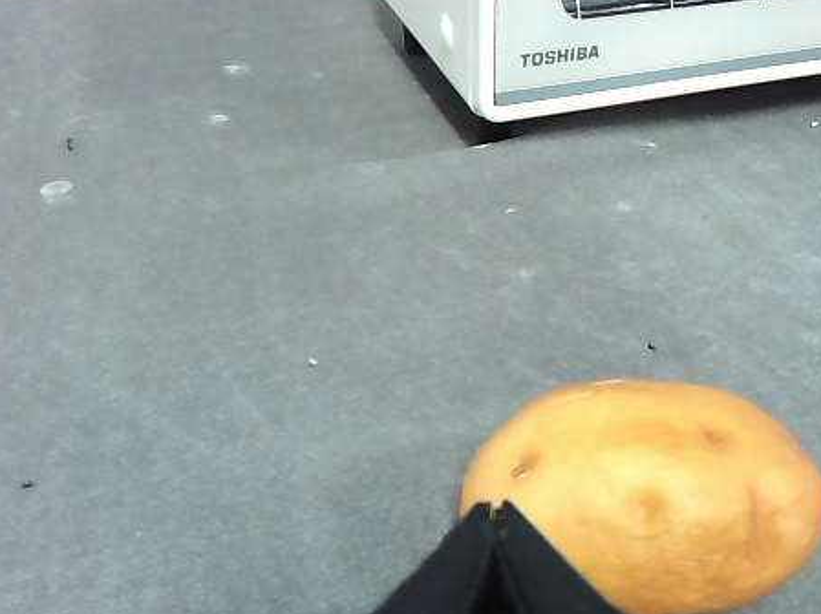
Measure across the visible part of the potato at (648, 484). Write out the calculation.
Actual size ≈ 7.8 cm
Edges: (522, 408), (794, 572)
Size in the image = √((794 - 522)² + (572 - 408)²) = 318 px
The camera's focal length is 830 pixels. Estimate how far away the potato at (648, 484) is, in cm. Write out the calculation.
Depth = focal length × actual size / size in the image = 830 × 7.8 / 318 = 20.4 cm
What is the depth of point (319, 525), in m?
0.253
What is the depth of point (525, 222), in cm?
38.6
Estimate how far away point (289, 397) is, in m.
0.295
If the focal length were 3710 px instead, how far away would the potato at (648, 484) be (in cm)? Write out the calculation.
Depth = focal length × actual size / size in the image = 3710 × 7.8 / 318 = 91.0 cm
